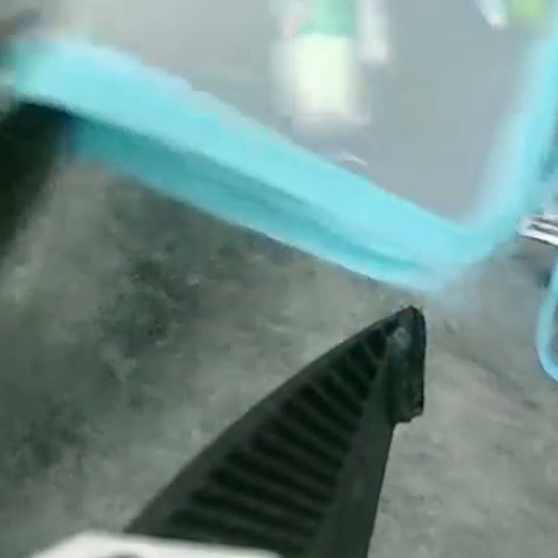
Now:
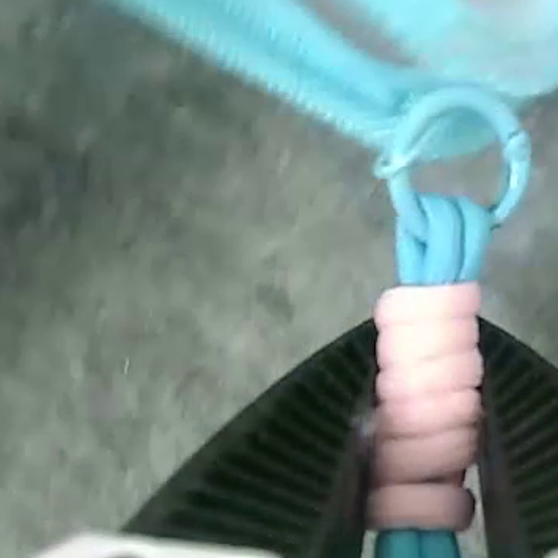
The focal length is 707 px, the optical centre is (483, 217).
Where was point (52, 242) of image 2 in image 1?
[176, 351]
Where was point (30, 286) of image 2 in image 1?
[163, 381]
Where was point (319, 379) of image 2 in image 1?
on the gripper
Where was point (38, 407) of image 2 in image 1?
[174, 463]
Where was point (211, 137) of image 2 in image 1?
[279, 271]
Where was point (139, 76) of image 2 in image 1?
[227, 232]
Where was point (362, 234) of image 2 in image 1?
hidden
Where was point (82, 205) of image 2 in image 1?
[194, 324]
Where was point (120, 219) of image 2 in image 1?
[220, 332]
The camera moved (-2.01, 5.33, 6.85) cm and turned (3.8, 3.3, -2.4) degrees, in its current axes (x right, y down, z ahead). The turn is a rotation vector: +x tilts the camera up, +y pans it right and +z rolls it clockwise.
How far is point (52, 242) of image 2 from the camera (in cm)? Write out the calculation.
Match in image 1: (176, 351)
Lens distortion: small
With the camera's turn undone = (176, 351) rotated by (-3.8, -3.3, 2.4) degrees = (115, 390)
Disparity in y = 390 - 242 = 148 px
Pixels from centre = 390 - 217 = 173 px
Depth = (focal length × move down - pixels from centre × move ahead) / disparity = (707 × 5.33 - 173 × 6.85) / 148 = (3768.31 - 1185.05) / 148 = 2583.26 / 148 = 17.5 cm
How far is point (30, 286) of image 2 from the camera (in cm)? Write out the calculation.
Match in image 1: (163, 381)
Lens distortion: small
With the camera's turn undone = (163, 381) rotated by (-3.8, -3.3, 2.4) degrees = (98, 422)
Disparity in y = 422 - 286 = 136 px
Pixels from centre = 422 - 217 = 205 px
Depth = (focal length × move down - pixels from centre × move ahead) / disparity = (707 × 5.33 - 205 × 6.85) / 136 = (3768.31 - 1404.25) / 136 = 2364.06 / 136 = 17.4 cm
